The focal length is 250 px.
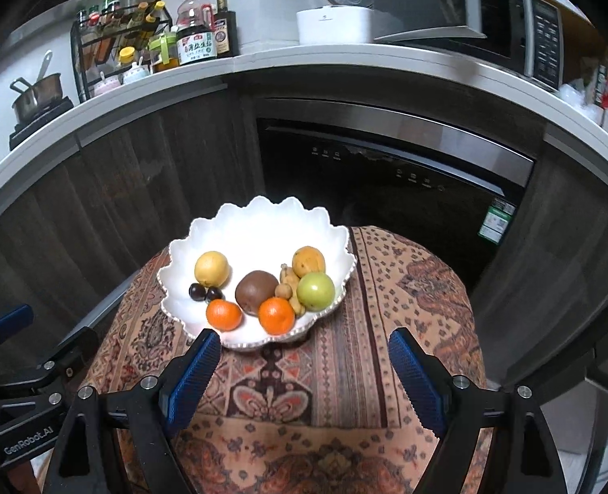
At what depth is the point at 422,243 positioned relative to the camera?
485mm

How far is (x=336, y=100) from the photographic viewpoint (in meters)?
0.419

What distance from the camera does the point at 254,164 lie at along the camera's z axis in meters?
0.655

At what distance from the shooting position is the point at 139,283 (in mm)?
397

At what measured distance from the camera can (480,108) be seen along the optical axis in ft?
0.861

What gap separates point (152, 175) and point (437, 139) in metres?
0.547

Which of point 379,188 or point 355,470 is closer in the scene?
point 355,470

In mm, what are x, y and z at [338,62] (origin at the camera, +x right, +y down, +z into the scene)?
(57, -312, 333)

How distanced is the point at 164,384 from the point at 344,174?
50.5 cm

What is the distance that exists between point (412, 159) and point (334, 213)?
0.245 metres

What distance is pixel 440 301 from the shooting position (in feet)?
1.113

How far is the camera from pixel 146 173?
1.409 ft

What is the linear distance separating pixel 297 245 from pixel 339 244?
80 millimetres

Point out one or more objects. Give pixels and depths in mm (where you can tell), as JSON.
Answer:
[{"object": "rice cooker", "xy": [333, 25]}, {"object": "spice rack", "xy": [119, 53]}, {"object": "built-in dishwasher", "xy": [394, 162], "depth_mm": 423}, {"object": "pot", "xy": [38, 97]}, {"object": "microwave", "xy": [503, 29]}]

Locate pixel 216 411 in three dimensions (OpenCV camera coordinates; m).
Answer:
(-0.107, 0.196, 0.239)

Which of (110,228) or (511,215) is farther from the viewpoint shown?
(110,228)

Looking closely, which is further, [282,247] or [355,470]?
[282,247]

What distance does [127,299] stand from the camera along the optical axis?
368 mm
